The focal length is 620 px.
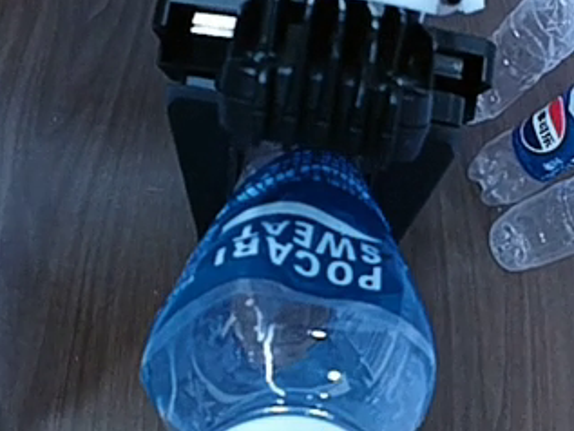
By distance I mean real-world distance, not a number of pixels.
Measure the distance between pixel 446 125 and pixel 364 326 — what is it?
0.076 metres

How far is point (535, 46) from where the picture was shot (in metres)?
0.487

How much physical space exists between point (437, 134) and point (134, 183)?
0.293 metres

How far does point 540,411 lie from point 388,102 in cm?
46.7

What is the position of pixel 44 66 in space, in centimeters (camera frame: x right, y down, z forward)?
(-17.9, -10.8, 41.9)

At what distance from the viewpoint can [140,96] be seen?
1.460ft

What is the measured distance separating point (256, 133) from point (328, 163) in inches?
0.79

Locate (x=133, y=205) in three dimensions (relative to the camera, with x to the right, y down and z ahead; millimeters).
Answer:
(-105, -6, 412)

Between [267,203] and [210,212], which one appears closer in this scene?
[267,203]

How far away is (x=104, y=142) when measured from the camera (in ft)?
1.376

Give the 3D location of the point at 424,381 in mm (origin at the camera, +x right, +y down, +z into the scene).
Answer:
(27, 33, 117)

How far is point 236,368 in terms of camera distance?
10.3cm

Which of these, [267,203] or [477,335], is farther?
[477,335]

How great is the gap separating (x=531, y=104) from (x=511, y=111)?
4.4cm

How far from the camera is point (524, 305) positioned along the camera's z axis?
538 millimetres

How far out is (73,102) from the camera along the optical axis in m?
0.419

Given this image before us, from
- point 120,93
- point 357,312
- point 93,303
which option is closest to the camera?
point 357,312

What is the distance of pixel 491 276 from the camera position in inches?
20.97

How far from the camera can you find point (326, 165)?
0.151 m

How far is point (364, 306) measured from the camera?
0.112 meters

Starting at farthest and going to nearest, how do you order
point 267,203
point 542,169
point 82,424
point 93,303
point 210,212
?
point 542,169 → point 93,303 → point 82,424 → point 210,212 → point 267,203

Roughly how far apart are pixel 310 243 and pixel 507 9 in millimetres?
709

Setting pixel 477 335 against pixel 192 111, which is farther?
pixel 477 335
